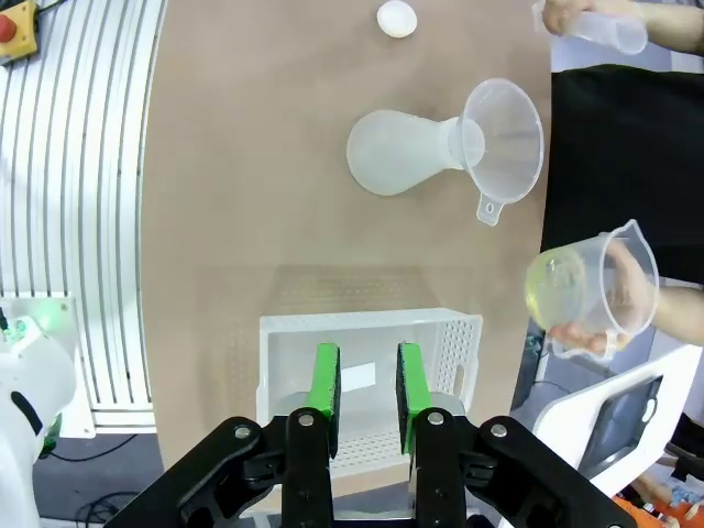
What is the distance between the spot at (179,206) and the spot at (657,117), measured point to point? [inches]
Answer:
The vector from the spot at (179,206) to the spot at (657,117) has a length of 25.5 in.
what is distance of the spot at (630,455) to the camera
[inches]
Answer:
The distance between the lens and the spot at (630,455) is 40.2 in.
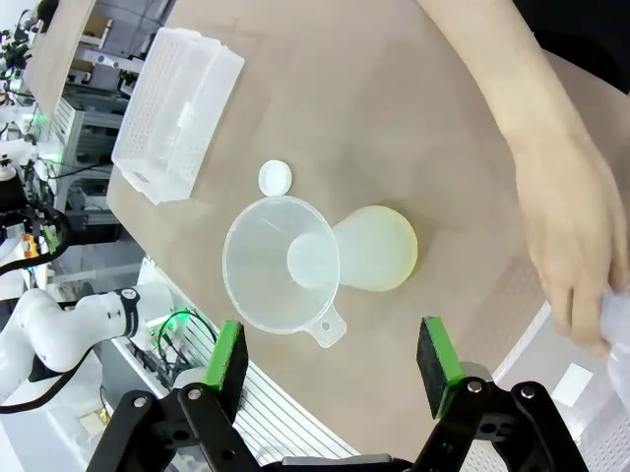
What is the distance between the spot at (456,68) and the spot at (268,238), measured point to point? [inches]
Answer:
The vector from the spot at (456,68) to the spot at (268,238) has a length of 12.1 in.
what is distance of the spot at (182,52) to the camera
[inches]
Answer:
The distance between the lens and the spot at (182,52) is 23.9 in.
